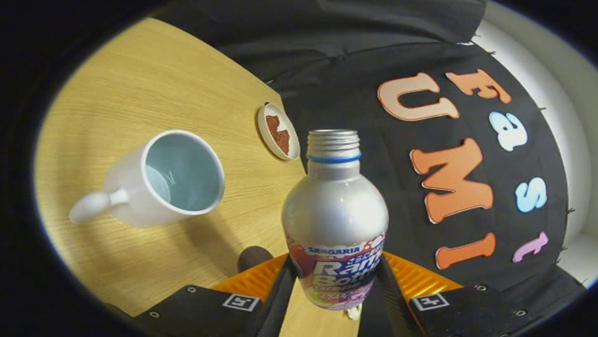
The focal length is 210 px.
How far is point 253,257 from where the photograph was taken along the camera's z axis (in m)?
0.339

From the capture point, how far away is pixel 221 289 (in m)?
0.089

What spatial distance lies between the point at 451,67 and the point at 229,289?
1020mm

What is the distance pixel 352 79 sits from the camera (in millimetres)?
741

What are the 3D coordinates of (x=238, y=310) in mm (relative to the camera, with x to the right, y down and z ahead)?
(-30, 68, 65)

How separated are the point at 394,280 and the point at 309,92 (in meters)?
0.826

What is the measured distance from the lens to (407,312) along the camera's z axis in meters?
0.059

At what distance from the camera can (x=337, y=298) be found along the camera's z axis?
0.118 metres

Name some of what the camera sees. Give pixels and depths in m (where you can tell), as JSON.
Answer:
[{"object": "coaster", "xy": [278, 131]}, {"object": "cup", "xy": [169, 178]}, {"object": "bottle", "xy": [334, 220], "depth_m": 0.099}]

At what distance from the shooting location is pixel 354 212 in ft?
0.327

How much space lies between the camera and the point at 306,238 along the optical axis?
10.5cm

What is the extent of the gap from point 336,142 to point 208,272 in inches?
10.35

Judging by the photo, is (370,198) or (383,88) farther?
(383,88)

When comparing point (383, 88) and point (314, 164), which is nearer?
point (314, 164)

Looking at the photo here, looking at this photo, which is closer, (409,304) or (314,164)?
(409,304)

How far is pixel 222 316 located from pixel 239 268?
0.268 m

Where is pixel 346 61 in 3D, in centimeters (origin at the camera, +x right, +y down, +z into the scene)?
(18.3, -52.8, 75.3)

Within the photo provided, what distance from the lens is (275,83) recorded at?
2.725ft
